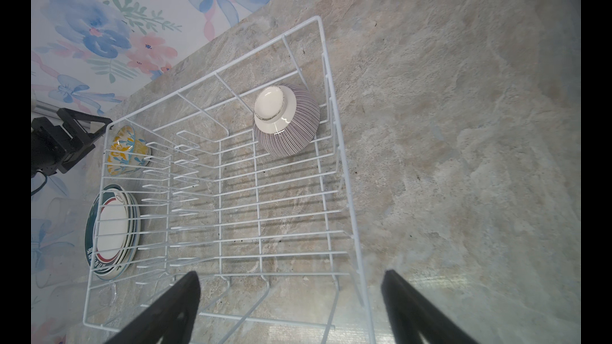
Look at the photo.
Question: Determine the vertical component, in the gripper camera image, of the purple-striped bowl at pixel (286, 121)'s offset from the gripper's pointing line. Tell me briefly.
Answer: 0.025 m up relative to the gripper axis.

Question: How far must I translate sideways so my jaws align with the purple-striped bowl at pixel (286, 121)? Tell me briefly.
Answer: 0.003 m left, more or less.

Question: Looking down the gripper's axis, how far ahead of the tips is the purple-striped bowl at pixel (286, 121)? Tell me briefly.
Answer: 0.207 m more.

